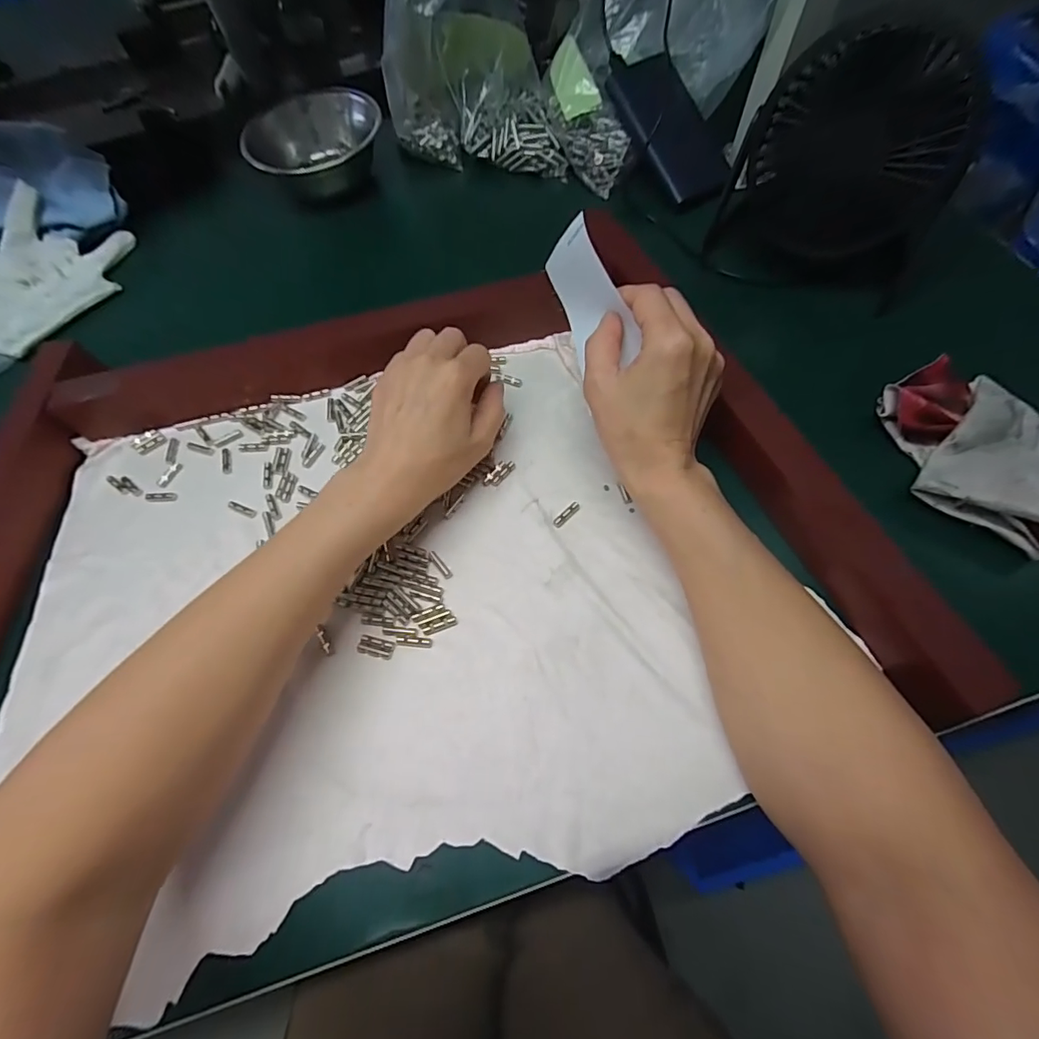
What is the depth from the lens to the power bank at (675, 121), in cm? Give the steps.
Edge pixels: (614, 55), (698, 201)
True size across the view: about 14.8 cm
Size in the image = sqrt((698 - 614)^2 + (201 - 55)^2) = 168 px
Focal length: about 500 px
Distance from the camera = focal length * true size / size in the image = 500 * 14.8 / 168 = 44.0 cm
